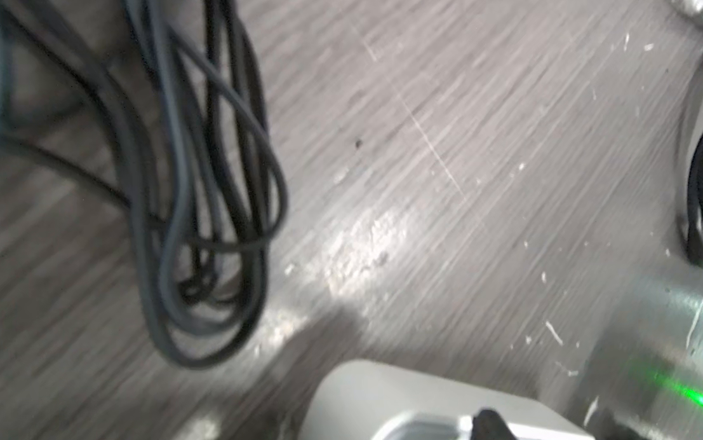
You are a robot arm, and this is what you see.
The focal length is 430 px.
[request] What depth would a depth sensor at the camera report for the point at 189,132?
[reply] About 7 cm.
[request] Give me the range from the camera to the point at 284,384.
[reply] About 10 cm.
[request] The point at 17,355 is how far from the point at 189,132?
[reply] About 4 cm.
